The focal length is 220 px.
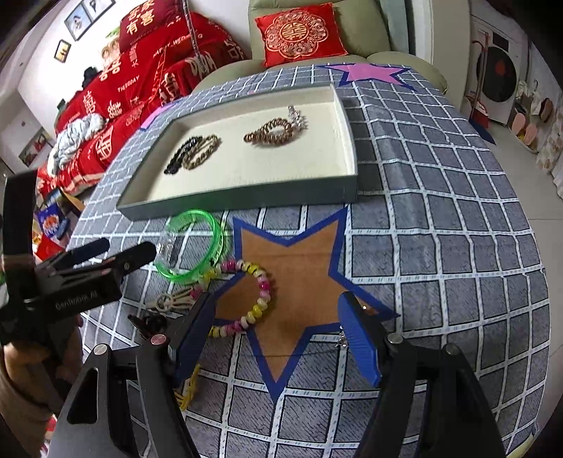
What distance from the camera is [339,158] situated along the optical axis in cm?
21.3

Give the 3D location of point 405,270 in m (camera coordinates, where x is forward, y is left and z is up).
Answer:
(0.143, -0.099, -0.023)

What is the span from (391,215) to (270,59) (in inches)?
41.26

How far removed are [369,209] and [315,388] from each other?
150 mm

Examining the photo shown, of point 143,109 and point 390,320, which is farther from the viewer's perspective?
point 143,109

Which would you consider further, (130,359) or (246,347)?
(246,347)

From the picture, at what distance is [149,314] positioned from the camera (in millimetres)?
179

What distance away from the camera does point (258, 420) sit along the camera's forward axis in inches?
4.56

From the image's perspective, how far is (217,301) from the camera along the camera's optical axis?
171mm

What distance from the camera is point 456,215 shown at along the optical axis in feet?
0.49

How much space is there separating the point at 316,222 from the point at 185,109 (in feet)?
1.50

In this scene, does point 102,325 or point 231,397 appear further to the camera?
point 102,325

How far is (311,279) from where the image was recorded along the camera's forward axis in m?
0.16

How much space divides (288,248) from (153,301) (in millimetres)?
142

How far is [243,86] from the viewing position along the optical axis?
1.311ft

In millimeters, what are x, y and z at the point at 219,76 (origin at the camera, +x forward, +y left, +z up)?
(686, 233, 681)

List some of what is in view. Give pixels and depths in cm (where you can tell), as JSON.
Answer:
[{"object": "orange star", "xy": [299, 267], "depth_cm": 16.8}, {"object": "beaded bracelet", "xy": [252, 292]}]

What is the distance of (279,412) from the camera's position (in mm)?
117
